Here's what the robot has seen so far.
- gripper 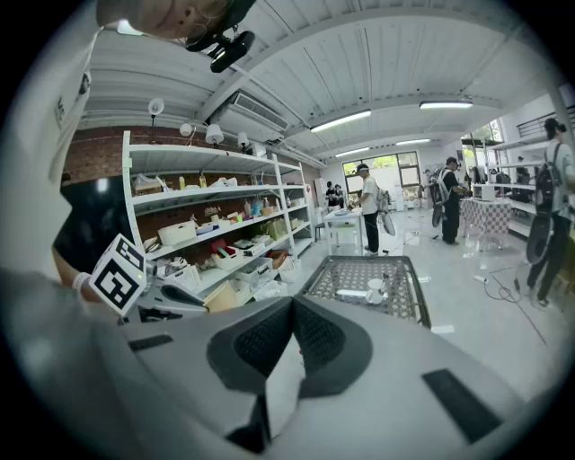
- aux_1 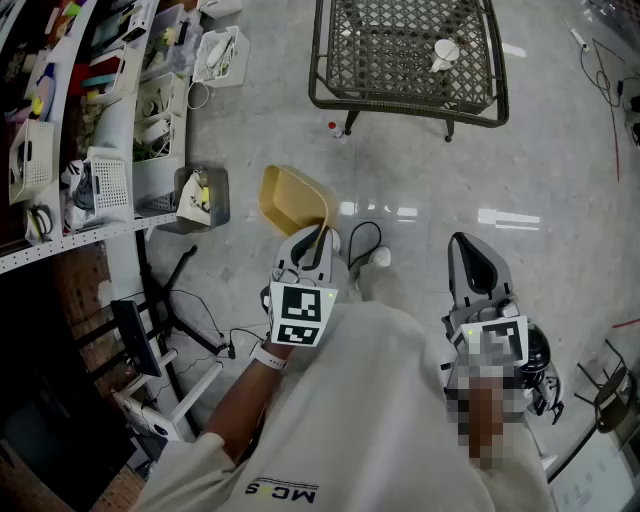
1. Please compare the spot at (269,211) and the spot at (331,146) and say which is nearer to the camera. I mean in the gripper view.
The spot at (269,211)
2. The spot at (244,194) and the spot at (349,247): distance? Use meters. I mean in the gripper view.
About 2.31 metres
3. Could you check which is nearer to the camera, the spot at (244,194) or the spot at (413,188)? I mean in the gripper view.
The spot at (244,194)
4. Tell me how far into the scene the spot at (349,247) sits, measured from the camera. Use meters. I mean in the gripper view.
About 2.75 metres
